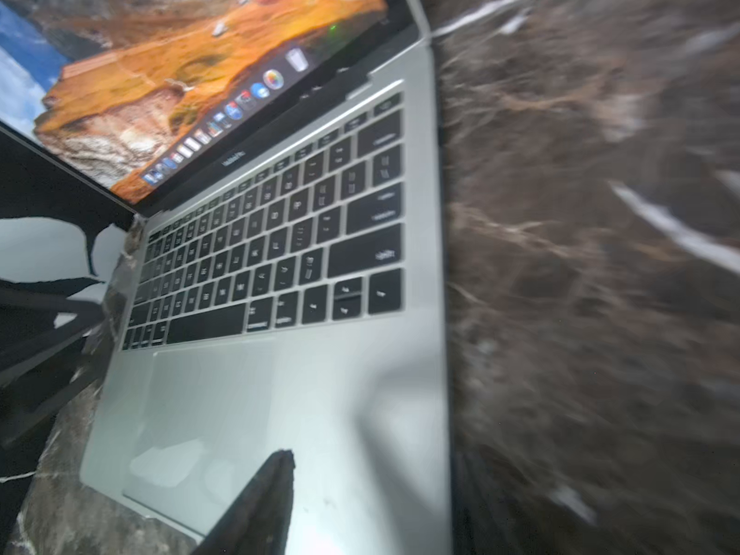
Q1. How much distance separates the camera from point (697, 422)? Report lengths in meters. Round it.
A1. 0.07 m

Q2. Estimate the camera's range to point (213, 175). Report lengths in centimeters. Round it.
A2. 24 cm

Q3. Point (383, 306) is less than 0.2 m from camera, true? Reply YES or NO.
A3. YES

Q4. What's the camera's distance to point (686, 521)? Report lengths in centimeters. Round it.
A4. 7 cm

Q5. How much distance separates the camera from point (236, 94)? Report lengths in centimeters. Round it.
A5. 19 cm

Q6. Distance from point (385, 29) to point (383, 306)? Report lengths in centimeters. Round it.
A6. 13 cm

